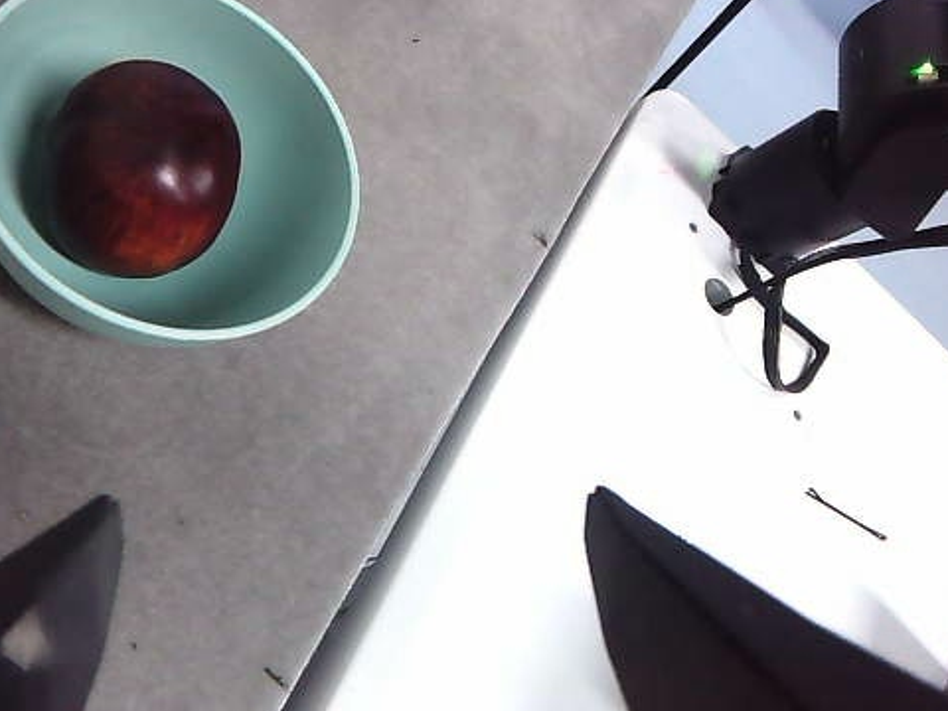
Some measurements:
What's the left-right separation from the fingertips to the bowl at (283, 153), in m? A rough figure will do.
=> Around 0.03 m to the left.
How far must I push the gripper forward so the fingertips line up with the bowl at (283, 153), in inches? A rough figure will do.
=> 8 in more.
